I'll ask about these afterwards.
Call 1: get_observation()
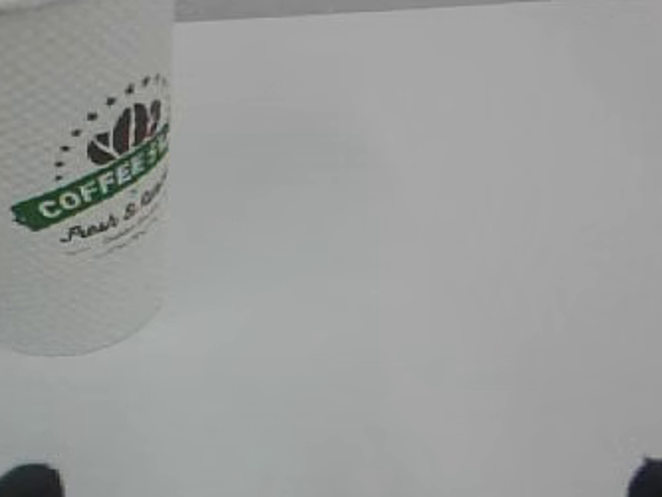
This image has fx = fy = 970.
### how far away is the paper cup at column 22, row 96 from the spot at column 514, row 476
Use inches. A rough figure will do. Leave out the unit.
6

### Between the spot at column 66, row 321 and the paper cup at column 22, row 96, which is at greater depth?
spot at column 66, row 321

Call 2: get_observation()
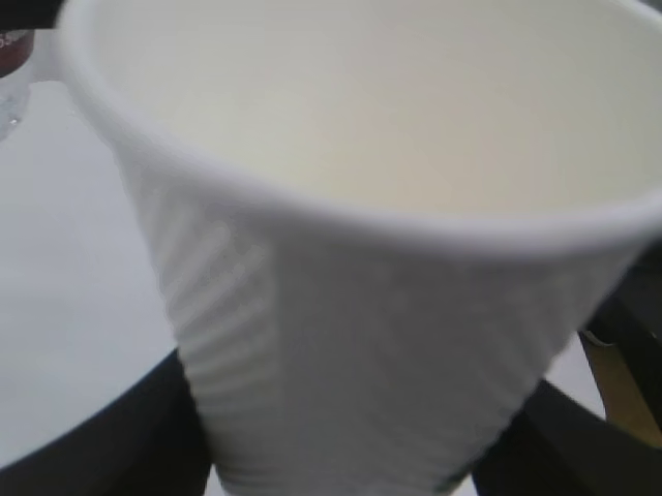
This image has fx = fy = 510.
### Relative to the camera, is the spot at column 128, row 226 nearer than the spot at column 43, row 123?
Yes

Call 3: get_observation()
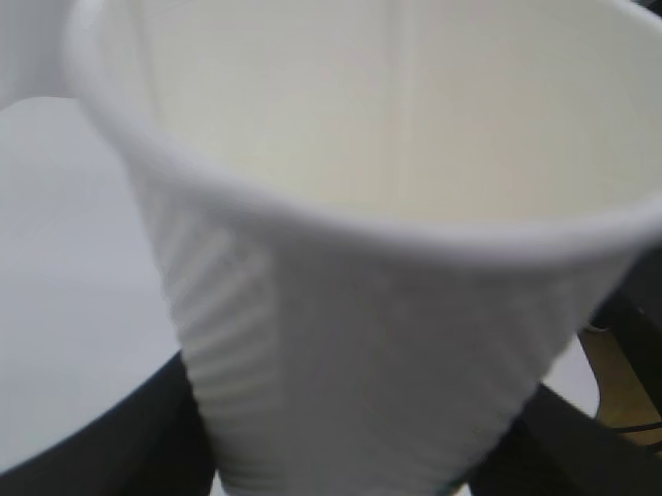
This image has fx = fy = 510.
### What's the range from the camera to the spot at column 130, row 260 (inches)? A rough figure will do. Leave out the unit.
15

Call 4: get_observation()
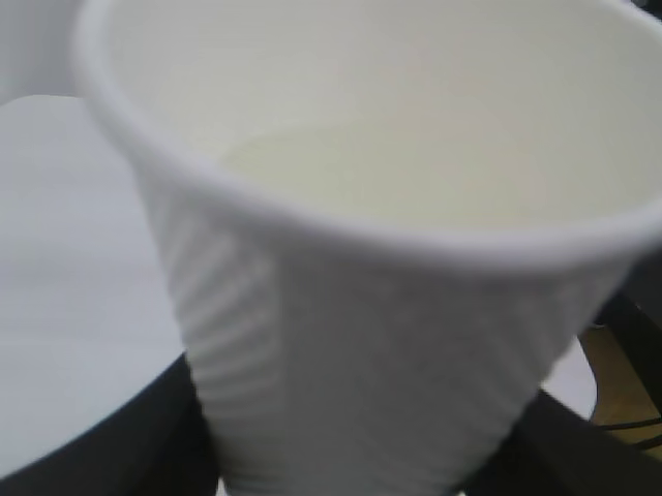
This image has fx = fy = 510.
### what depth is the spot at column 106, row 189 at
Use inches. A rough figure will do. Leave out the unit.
18

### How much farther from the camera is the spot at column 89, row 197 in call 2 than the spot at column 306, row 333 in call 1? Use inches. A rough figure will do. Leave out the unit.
6

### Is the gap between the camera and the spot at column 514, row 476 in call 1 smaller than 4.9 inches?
No

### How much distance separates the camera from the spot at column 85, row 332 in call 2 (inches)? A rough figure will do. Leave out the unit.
13

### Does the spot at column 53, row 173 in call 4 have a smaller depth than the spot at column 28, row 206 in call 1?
No

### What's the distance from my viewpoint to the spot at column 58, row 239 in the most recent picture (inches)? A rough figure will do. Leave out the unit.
16

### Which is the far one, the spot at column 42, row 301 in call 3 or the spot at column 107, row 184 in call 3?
spot at column 107, row 184 in call 3

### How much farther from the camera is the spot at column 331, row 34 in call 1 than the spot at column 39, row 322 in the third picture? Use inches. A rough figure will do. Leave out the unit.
4

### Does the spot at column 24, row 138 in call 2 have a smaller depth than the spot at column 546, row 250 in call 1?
No

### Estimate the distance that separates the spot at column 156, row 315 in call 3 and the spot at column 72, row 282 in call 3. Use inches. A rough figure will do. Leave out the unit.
3

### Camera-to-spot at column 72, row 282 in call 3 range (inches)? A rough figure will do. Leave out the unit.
14

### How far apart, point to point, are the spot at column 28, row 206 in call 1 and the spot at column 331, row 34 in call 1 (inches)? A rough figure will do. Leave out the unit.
9

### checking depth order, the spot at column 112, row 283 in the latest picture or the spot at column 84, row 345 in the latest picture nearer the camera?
spot at column 84, row 345 in the latest picture

